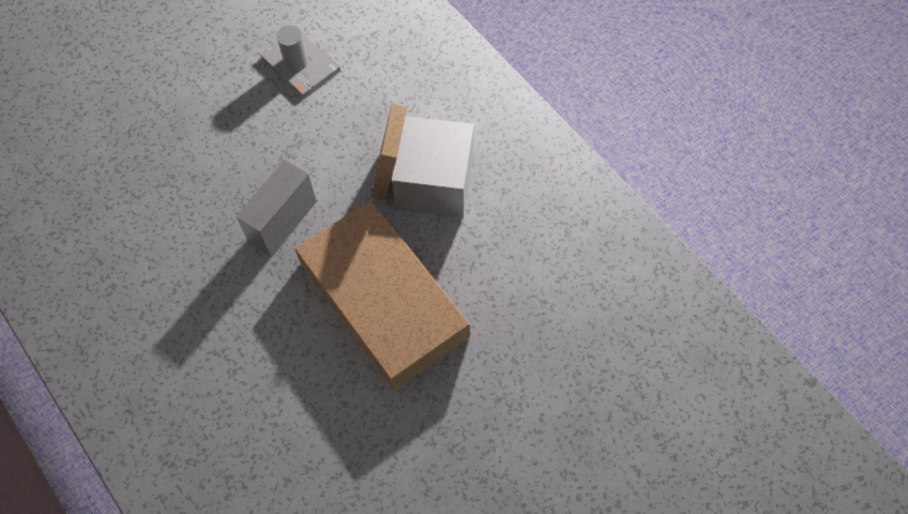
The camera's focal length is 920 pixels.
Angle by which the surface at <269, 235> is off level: 90°
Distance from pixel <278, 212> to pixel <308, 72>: 19.3cm
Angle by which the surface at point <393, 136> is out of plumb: 78°
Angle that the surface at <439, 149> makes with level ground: 0°
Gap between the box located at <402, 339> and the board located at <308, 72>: 16.0cm
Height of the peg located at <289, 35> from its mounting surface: 4.3cm
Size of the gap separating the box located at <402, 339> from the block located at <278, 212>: 2.8cm
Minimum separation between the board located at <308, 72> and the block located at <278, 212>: 10.6cm
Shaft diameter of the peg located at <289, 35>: 2.6cm
